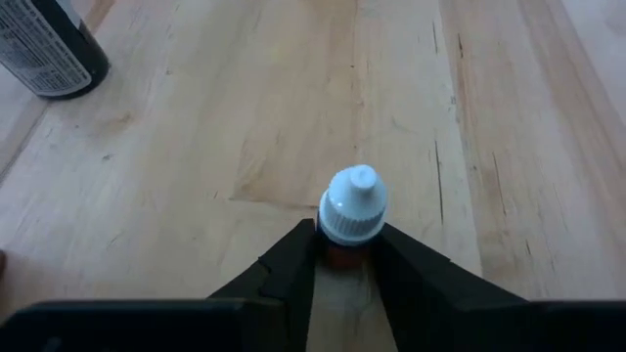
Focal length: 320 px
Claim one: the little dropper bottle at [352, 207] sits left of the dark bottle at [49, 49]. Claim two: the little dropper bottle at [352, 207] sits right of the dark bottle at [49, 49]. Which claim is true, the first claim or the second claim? The second claim.
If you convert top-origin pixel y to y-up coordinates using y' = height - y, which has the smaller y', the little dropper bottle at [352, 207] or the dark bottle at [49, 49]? The little dropper bottle.
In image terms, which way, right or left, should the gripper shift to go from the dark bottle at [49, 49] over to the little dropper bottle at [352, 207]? Right.
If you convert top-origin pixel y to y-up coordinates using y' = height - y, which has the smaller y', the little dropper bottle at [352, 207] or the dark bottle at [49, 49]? The little dropper bottle.
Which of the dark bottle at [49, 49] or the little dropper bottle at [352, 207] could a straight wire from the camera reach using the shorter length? The little dropper bottle.
